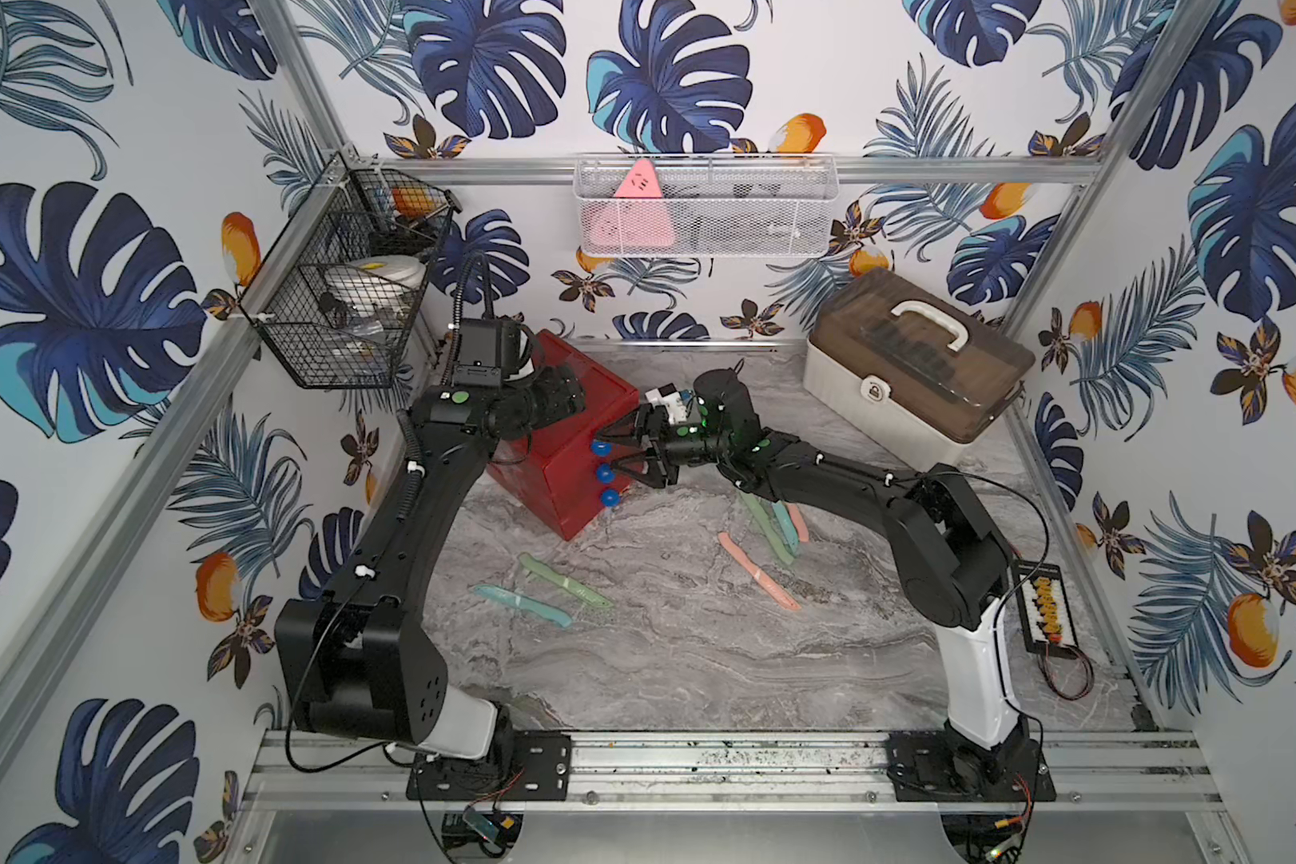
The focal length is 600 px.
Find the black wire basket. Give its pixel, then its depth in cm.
(337, 302), 84.2 cm
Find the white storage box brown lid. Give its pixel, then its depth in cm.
(886, 344), 94.6 cm
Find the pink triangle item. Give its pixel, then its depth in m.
(637, 223), 0.894 m
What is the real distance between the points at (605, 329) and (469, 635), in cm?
65.2
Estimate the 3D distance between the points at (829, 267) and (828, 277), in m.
0.02
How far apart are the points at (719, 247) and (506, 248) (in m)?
0.43
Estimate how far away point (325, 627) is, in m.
0.42
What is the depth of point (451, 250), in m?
1.10
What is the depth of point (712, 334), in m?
1.28
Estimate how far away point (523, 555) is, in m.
0.95
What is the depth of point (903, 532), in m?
0.53
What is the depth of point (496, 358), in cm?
62.7
